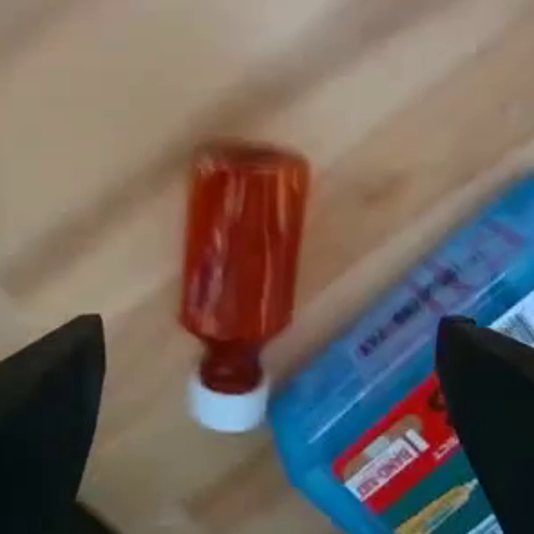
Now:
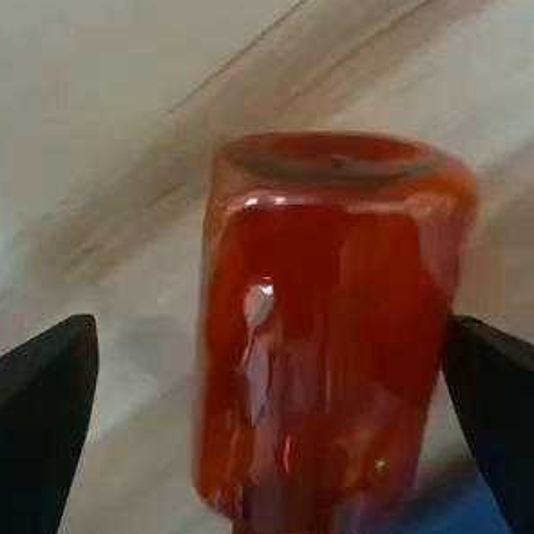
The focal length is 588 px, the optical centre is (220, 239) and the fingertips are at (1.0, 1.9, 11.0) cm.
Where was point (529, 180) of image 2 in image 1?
[347, 170]
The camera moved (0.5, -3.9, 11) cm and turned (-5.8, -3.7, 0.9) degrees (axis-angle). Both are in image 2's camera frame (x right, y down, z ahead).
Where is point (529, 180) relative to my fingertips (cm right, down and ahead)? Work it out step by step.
Same point in image 1: (347, 170)
Lens distortion: small
Without the rotation = (347, 170) rotated by (5.8, 3.7, -0.9) degrees = (388, 105)
Shift in x = 388 - 529 = -141 px
Pixels from centre = 388 - 220 = 168 px
Depth = (focal length · move right - pixels from centre · move ahead) / shift = (588 · 0.5 - 168 · 11) / (-141) = (294 - 1848) / (-141) = -1554 / (-141) = 11.0 cm
Right of the camera = (x - centre x) · depth / focal length = (529 - 220) · 11.0 / 588 = 5.8 cm
Down from the camera = (y - centre y) · depth / focal length = (180 - 239) · 11.0 / 588 = -1.1 cm
Offset = (right, down, depth) - fingertips = (5.8, -1.1, 11.0) - (1.0, 1.9, 11.0) = (4.8, -3.0, 0.0) cm
Would the fingertips close on that exact spot? no
